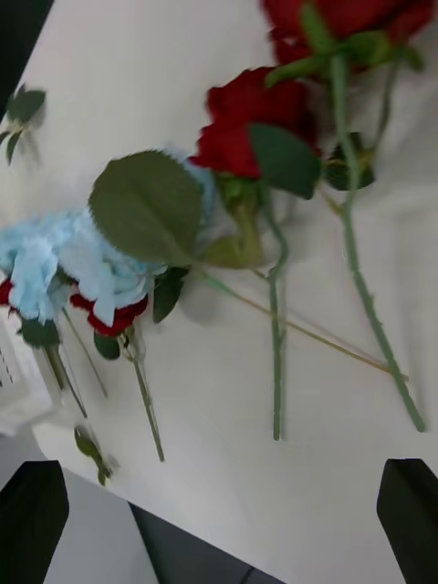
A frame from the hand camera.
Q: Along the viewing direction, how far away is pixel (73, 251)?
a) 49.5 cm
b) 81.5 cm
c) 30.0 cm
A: c
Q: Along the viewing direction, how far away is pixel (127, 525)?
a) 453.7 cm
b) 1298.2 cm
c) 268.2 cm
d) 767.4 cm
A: c
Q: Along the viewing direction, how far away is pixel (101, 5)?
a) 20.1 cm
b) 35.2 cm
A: b
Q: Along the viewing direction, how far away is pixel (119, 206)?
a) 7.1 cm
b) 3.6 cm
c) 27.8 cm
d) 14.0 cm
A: c
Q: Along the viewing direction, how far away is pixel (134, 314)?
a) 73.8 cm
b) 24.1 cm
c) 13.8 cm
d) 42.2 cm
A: d
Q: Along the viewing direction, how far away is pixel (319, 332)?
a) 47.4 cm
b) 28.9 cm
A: b
